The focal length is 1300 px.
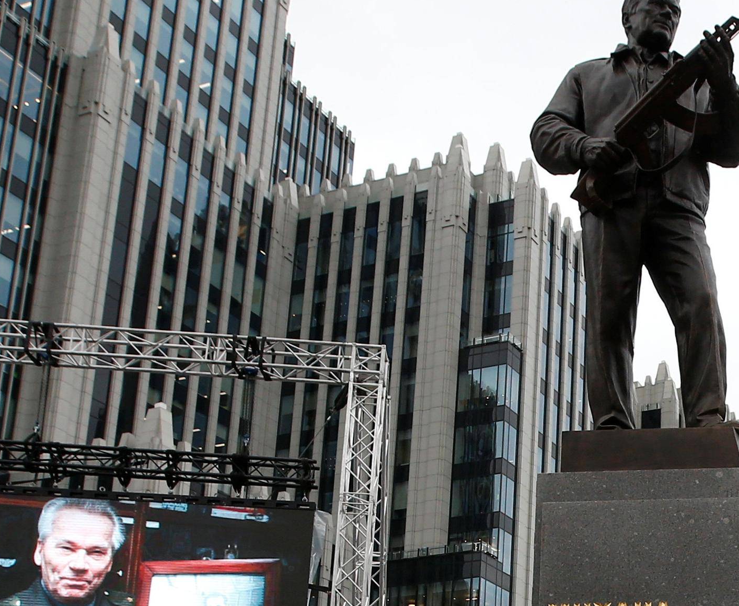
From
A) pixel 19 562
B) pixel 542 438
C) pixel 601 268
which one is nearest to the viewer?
pixel 601 268

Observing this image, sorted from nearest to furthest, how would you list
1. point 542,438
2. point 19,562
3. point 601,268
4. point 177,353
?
point 601,268 < point 19,562 < point 177,353 < point 542,438

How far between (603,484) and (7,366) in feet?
152

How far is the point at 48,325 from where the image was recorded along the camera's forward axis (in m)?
27.2

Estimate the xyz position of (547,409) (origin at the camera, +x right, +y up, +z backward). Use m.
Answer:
(8.88, -5.33, -65.13)

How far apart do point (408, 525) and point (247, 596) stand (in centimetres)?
3558

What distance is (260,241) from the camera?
6676 cm

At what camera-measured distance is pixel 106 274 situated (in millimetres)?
54429

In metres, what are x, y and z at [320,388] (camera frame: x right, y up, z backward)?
(-2.50, -4.32, -66.06)

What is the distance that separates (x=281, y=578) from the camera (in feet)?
81.8

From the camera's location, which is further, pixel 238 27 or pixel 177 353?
pixel 238 27

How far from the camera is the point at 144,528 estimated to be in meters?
25.5

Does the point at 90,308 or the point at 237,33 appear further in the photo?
the point at 237,33

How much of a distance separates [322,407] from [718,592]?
194 ft

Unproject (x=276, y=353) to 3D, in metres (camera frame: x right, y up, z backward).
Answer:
(-2.00, -1.09, -28.12)

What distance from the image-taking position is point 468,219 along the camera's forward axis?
2596 inches

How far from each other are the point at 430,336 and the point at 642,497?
5690cm

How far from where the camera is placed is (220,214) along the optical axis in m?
62.9

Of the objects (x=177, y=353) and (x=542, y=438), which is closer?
(x=177, y=353)

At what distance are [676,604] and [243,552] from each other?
20013 mm

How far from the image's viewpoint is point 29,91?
176ft

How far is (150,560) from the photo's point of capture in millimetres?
25430

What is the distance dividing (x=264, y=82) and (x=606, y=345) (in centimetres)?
6421
